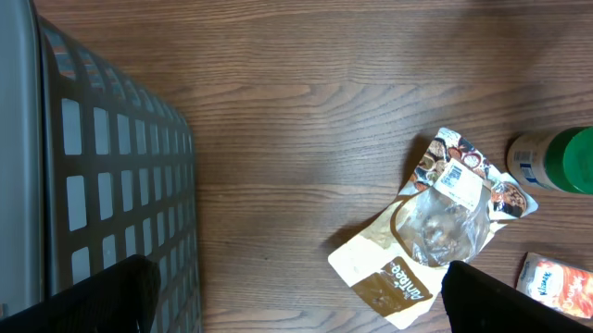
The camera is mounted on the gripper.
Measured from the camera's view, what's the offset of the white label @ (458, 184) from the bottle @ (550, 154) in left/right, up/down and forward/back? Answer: left: 0.077 metres, down: 0.031 metres, forward: 0.027 metres
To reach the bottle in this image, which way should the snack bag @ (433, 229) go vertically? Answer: up
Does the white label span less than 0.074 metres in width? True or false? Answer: true
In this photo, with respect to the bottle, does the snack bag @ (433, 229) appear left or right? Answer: left
